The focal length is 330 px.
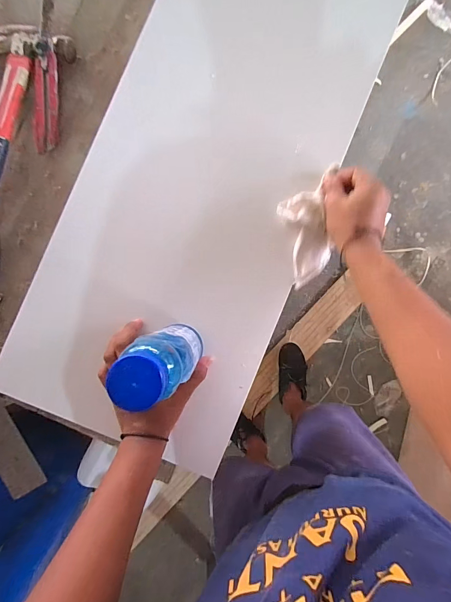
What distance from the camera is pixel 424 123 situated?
4.385ft

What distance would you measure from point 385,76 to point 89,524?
1.751 metres

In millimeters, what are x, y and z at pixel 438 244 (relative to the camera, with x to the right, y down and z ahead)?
(860, -227, 1282)

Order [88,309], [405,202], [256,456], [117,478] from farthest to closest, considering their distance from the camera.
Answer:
1. [405,202]
2. [256,456]
3. [88,309]
4. [117,478]

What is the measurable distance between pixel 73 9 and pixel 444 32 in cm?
160.9

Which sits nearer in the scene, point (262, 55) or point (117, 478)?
point (117, 478)

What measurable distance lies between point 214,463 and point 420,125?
1550mm

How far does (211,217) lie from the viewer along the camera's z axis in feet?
1.522

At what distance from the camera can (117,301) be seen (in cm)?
44.1

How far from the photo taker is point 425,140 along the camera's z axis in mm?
1327

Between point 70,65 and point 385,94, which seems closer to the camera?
point 70,65

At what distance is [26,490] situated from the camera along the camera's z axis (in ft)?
1.526

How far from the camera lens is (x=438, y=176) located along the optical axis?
1.292 m

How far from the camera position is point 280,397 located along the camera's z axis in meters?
1.238

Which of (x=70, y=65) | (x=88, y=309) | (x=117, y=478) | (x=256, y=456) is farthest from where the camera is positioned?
(x=256, y=456)

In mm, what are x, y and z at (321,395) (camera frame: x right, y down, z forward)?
(372, 365, 1243)

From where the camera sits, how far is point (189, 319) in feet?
1.488

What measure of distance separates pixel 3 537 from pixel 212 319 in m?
0.747

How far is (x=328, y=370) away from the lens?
4.139 ft

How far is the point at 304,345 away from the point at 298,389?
17.0cm

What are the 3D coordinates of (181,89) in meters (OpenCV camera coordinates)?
(-0.060, -0.291, 0.449)

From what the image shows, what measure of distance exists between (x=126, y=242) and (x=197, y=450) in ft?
0.961

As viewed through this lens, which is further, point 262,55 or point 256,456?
point 256,456
